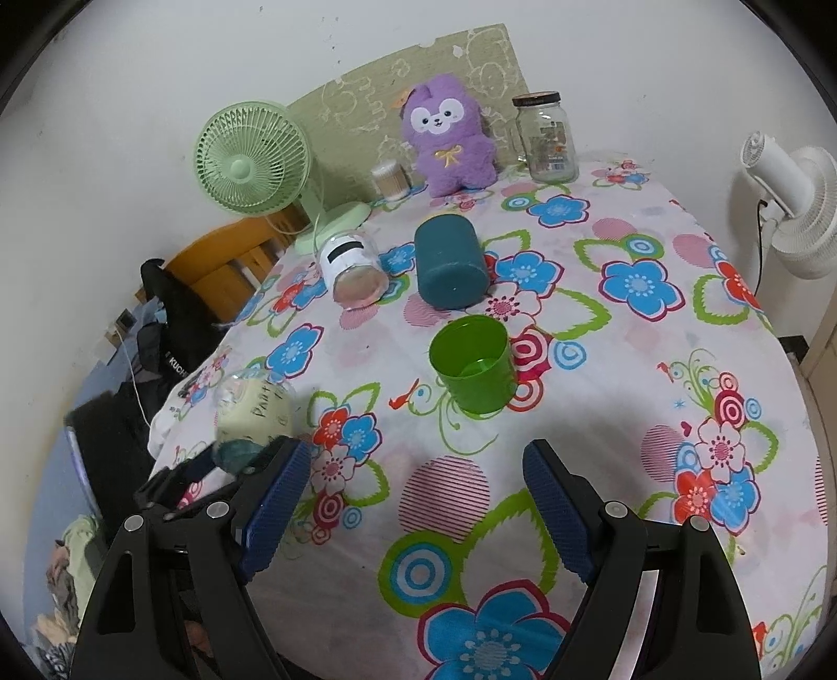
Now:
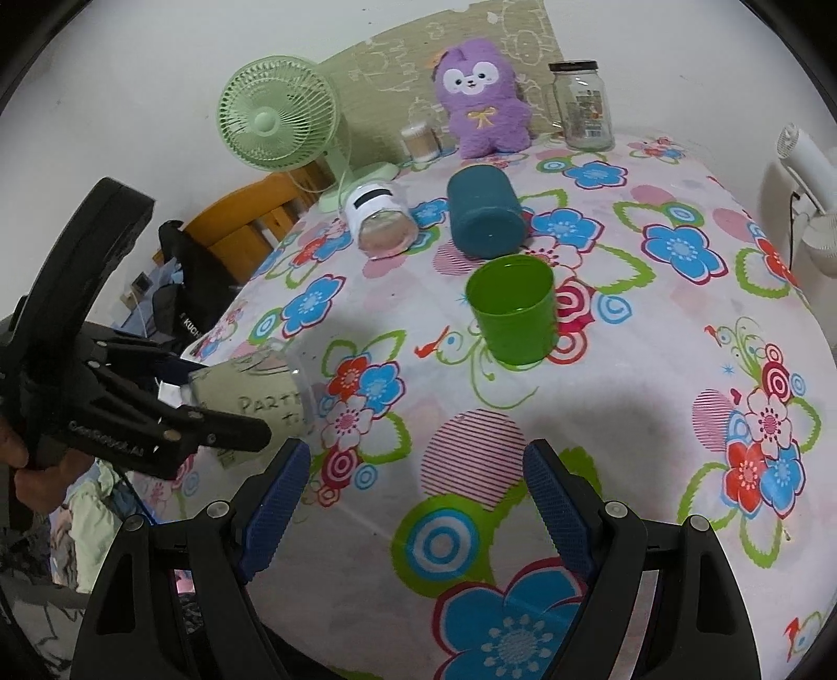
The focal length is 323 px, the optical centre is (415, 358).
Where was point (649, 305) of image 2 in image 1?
[603, 348]
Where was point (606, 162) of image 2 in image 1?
[569, 195]
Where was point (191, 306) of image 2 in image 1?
[175, 345]
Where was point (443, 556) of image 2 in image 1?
[422, 583]
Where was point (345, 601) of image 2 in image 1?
[342, 624]
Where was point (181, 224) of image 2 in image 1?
[162, 262]
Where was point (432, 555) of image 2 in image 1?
[413, 582]
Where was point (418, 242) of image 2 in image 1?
[389, 291]
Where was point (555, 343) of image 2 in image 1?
[514, 392]
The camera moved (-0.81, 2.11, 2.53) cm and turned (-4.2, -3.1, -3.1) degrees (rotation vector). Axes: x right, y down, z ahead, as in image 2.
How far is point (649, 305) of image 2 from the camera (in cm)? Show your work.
In image 1: (603, 348)
Lens distortion: too large to triangulate
Estimated depth: about 17.2 cm
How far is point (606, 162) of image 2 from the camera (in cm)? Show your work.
In image 1: (569, 195)
Lens distortion: too large to triangulate
Estimated depth: about 30.7 cm
